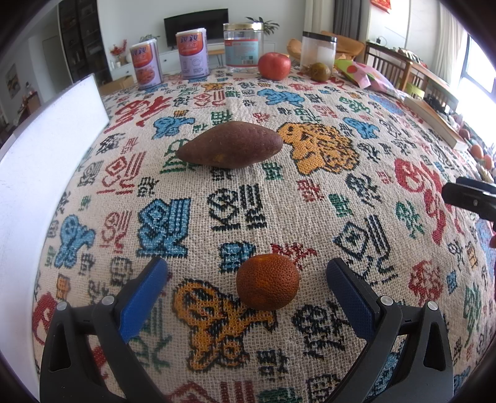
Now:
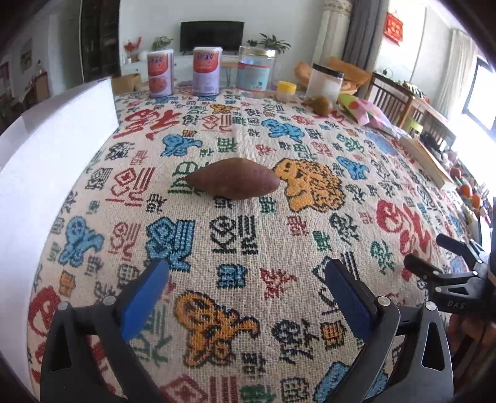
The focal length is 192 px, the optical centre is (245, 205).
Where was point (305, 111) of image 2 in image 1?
[302, 79]
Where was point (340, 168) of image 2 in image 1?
[349, 128]
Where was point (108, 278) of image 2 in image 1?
[101, 275]
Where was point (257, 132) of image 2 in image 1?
[253, 102]
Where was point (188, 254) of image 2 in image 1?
[185, 237]
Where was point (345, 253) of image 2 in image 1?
[368, 216]
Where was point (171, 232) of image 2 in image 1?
[165, 214]
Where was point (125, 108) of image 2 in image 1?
[115, 104]
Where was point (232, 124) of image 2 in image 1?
[226, 98]
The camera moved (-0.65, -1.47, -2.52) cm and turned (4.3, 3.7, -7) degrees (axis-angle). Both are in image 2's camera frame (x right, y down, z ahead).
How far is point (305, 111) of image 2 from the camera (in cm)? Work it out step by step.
In image 1: (302, 79)
Lens distortion: too large to triangulate
Estimated depth: about 38.9 cm
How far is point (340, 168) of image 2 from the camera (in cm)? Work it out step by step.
In image 1: (349, 128)
Lens distortion: too large to triangulate
Estimated depth: about 25.0 cm
